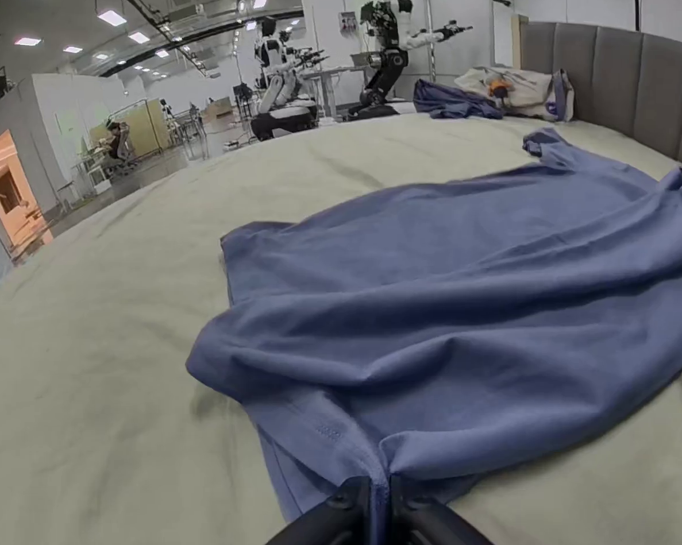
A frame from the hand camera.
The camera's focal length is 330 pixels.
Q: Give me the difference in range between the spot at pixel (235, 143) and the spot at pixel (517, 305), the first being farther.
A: ~152.1 in.
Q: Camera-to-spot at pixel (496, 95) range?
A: ~32.9 in.
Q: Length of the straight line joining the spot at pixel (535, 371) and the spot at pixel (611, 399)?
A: ~1.7 in.
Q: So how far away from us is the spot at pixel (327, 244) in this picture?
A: ~11.0 in.
